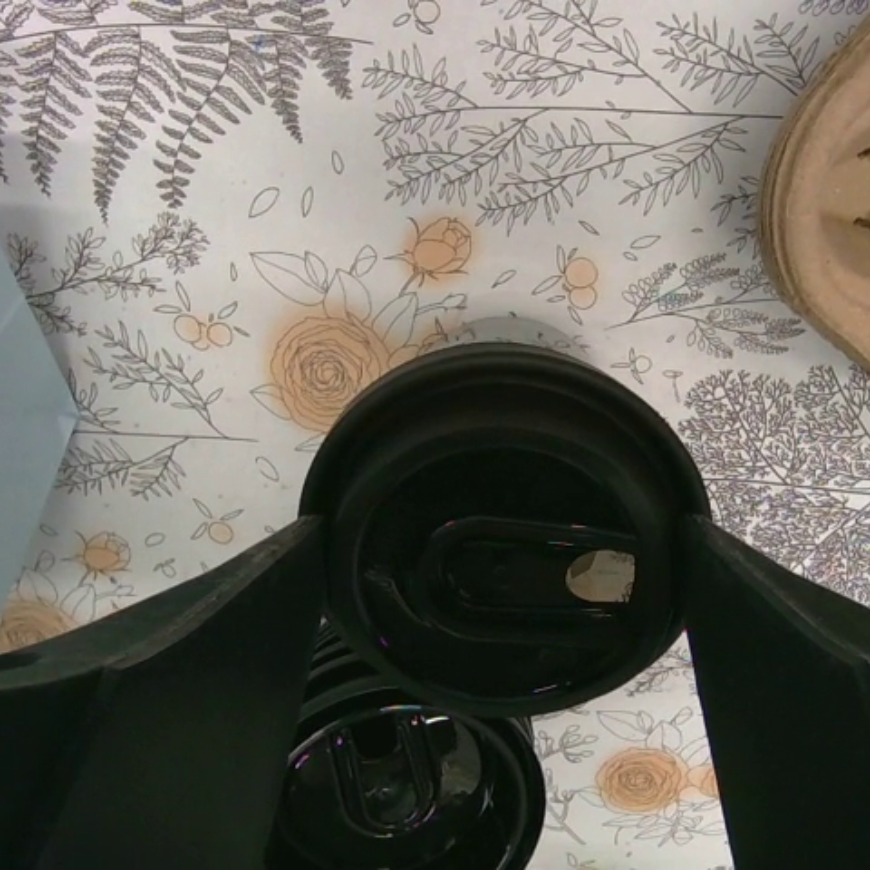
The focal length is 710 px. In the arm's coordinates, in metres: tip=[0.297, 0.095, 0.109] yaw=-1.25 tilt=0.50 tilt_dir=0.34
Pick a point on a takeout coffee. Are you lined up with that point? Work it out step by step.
Takeout coffee: pixel (504, 526)
Where the gripper would land: (501, 534)
Offset right in the image ~ 0.001 m
Offset up in the image ~ 0.003 m
Image right, in the arm's axes = (cos(yaw), sin(yaw)) = (cos(-1.25), sin(-1.25)) = (0.315, -0.949)
Image up, in the arm's axes = (-sin(yaw), cos(yaw)) = (0.949, 0.315)
Move = offset right * image right + offset up * image up = 0.001 * (0.315, -0.949) + 0.003 * (0.949, 0.315) = (0.003, 0.000) m
New position = tip + move = (0.297, 0.095) + (0.003, 0.000) = (0.300, 0.095) m
Length of the move = sqrt(0.003**2 + 0.000**2) = 0.003 m
Lined up (within 0.02 m)? 0.003 < 0.02, so yes
